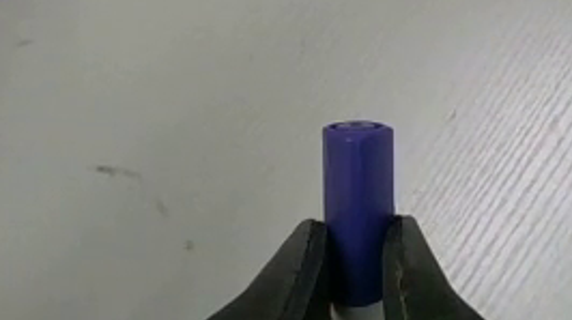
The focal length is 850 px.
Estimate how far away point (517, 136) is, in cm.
33.5
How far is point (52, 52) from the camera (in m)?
0.400
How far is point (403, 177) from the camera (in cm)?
34.1
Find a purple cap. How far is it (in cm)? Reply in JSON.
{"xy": [360, 207], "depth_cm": 14.8}
